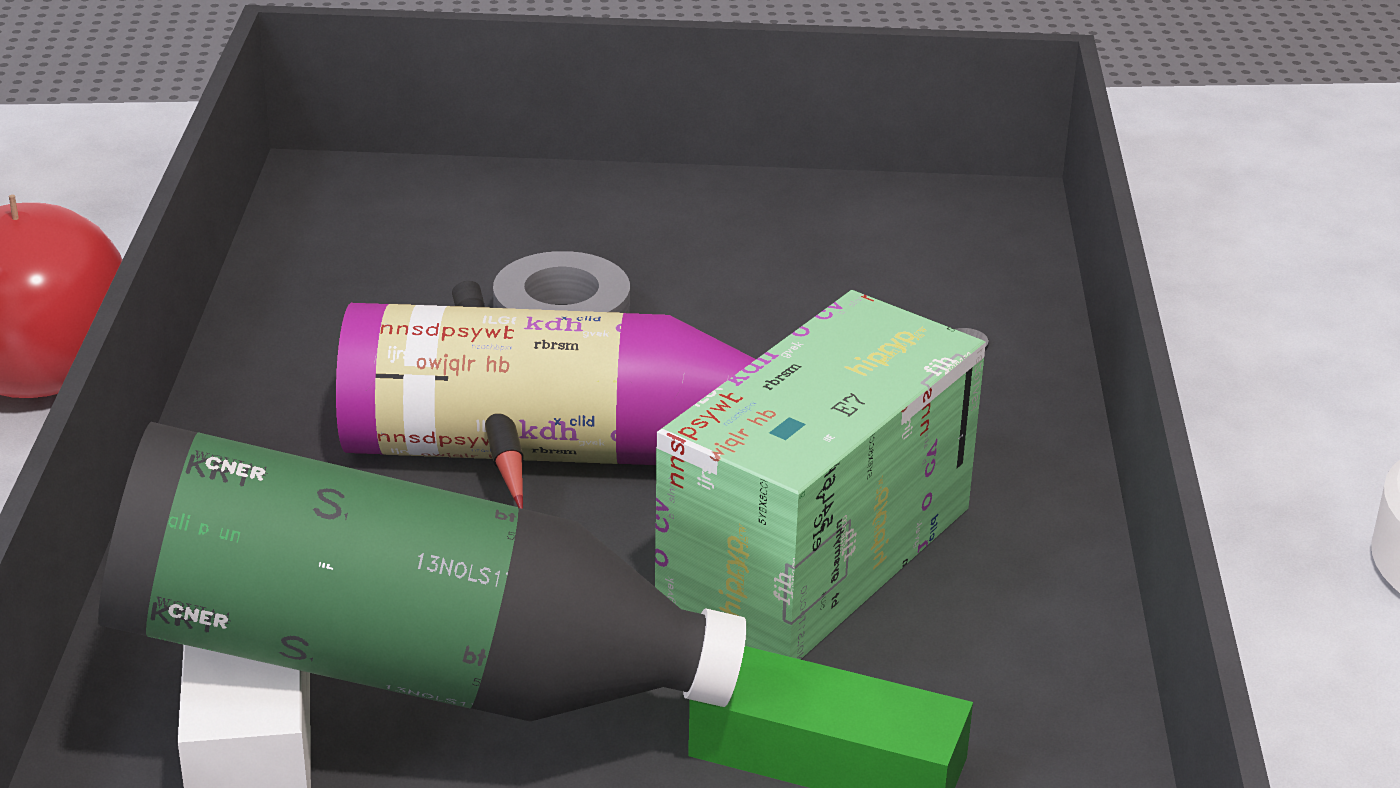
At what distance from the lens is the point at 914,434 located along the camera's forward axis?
847 millimetres

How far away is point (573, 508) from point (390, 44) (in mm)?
310

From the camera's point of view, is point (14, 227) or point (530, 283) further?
point (530, 283)

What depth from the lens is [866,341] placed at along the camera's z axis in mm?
867

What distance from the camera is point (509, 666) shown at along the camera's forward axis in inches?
28.92

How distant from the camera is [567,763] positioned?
0.79 meters

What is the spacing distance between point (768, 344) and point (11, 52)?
206.1 centimetres

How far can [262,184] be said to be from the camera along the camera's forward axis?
1.12m

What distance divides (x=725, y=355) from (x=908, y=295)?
0.525ft

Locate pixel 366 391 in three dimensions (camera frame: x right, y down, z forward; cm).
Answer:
(-12.7, -0.1, 89.8)

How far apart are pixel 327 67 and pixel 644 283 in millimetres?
200

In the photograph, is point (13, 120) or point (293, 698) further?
point (13, 120)

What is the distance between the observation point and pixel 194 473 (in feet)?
2.38

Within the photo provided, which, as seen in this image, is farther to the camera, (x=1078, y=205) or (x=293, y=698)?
(x=1078, y=205)

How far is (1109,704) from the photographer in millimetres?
819

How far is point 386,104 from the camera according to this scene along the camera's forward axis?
44.60 inches

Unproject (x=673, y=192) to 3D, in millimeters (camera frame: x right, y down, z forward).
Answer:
(-13, -96, 1120)

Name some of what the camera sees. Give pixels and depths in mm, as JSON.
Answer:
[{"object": "block", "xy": [832, 727], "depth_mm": 769}, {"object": "box", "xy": [817, 471], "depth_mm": 798}]
